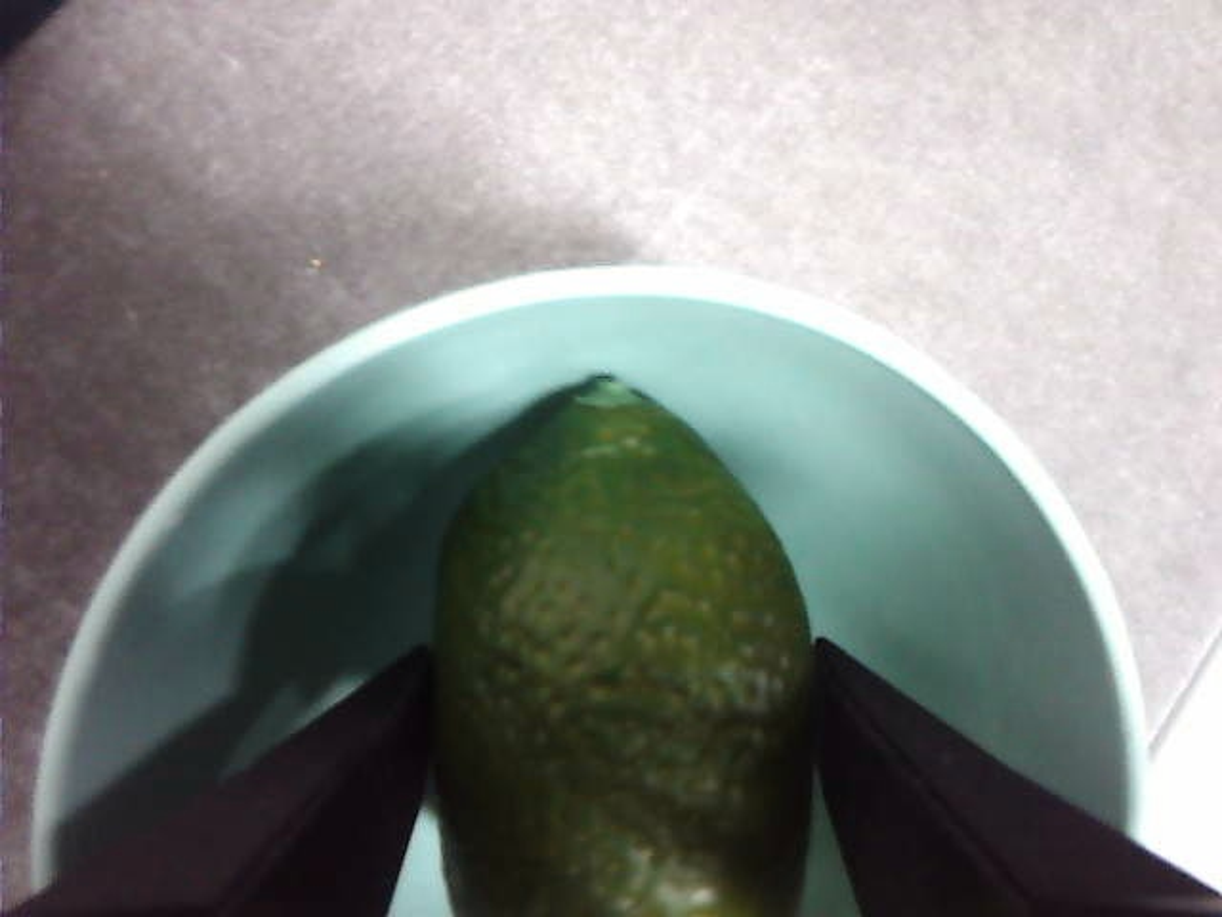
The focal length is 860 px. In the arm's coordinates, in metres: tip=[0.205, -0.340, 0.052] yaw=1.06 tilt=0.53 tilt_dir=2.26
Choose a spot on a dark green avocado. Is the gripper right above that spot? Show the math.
Dark green avocado: pixel (621, 652)
Where the gripper would land: (632, 668)
Offset right in the picture ≈ -0.008 m
Offset up in the picture ≈ 0.005 m
Picture right, in the arm's axes = (cos(yaw), sin(yaw)) = (cos(1.06), sin(1.06)) = (0.489, 0.872)
Picture up, in the arm's axes = (-sin(yaw), cos(yaw)) = (-0.872, 0.489)
Move = offset right × picture right + offset up × picture up = -0.008 × (0.489, 0.872) + 0.005 × (-0.872, 0.489) = (-0.008, -0.005) m
New position = tip + move = (0.205, -0.340) + (-0.008, -0.005) = (0.197, -0.345) m
Distance to move = √((-0.008)² + (-0.005)²) = 0.009 m
Lined up (within 0.02 m)? 0.009 < 0.02, so yes
